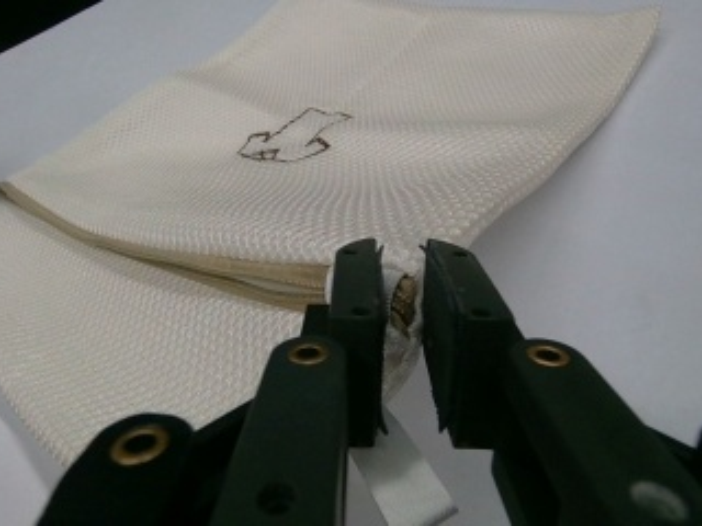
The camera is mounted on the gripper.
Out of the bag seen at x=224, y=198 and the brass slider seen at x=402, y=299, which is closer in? The brass slider sits closer.
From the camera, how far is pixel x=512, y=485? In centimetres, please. About 6.8 cm from the camera.
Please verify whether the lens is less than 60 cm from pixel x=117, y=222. yes
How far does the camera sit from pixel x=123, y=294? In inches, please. 8.4 in, roughly.
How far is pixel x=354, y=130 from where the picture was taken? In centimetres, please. Depth: 27.2 cm.
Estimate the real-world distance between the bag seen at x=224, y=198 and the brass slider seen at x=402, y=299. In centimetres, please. approx 16.3 cm
